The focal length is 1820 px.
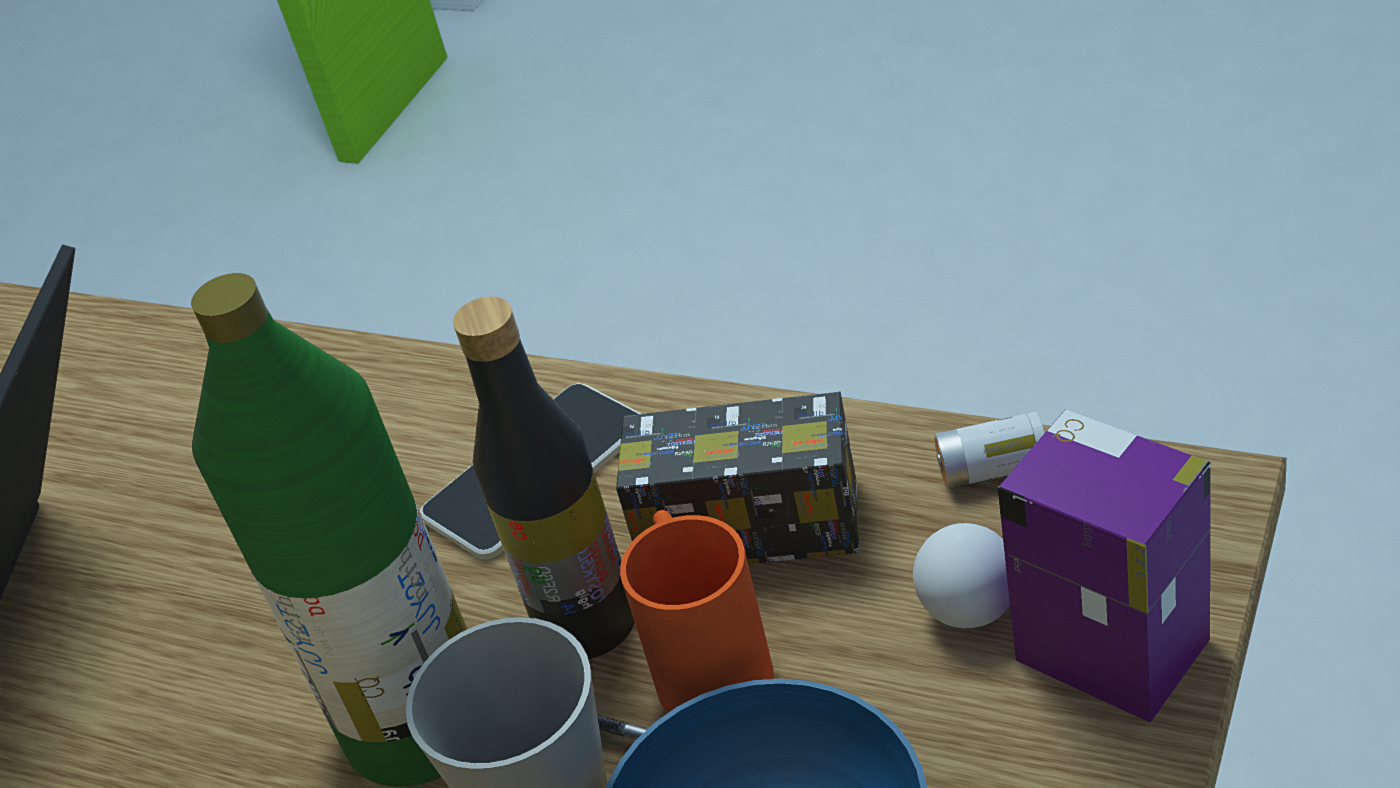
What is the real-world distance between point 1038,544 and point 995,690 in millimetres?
108

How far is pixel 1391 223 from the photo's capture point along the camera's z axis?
7.333ft

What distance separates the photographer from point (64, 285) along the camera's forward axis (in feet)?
3.528

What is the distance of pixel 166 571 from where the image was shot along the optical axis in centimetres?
115.0

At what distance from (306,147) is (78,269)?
1.283 feet

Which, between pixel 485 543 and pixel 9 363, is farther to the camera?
pixel 485 543

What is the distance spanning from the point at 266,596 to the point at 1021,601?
1.254ft

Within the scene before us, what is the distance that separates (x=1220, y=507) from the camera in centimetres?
103.0

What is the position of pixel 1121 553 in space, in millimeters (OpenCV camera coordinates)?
(198, 75, 858)

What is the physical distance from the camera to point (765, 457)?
3.348ft

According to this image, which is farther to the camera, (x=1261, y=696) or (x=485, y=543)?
(x=1261, y=696)

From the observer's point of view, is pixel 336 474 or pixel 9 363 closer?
pixel 336 474

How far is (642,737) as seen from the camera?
911 millimetres

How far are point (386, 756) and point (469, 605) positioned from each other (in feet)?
0.433

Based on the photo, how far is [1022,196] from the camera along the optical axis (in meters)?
2.410

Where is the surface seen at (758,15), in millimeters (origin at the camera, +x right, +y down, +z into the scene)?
(92, -598, 2878)

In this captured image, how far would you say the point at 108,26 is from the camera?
3264 mm
